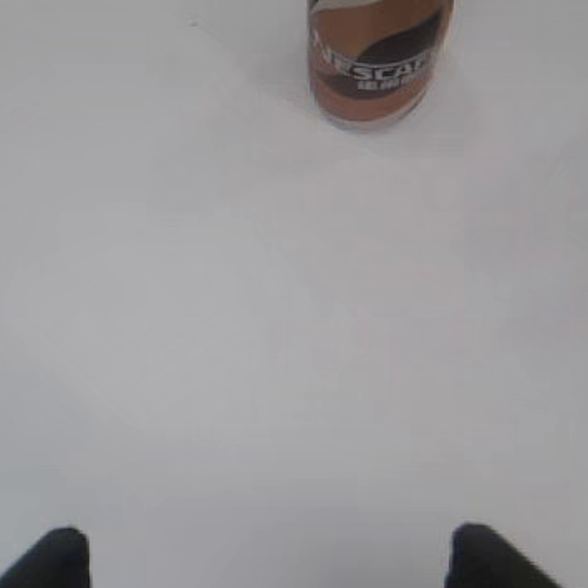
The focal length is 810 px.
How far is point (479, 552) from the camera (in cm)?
10.7
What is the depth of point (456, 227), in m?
0.39
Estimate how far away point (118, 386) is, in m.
0.39
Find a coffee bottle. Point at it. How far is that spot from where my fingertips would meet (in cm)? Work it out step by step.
Where the fingertips would meet: pixel (268, 585), depth ~ 12.0 cm
Coffee bottle: pixel (375, 48), depth ~ 31.4 cm
Ahead = object depth - fingertip depth = 31.4 - 12.0 = 19.4 cm
Right of the fingertips ~ 4.5 cm
Down from the fingertips ~ -15.5 cm
Distance = sqrt(ahead**2 + right**2 + down**2) = sqrt(19.4**2 + 4.5**2 + (-15.5)**2) = 25.2 cm
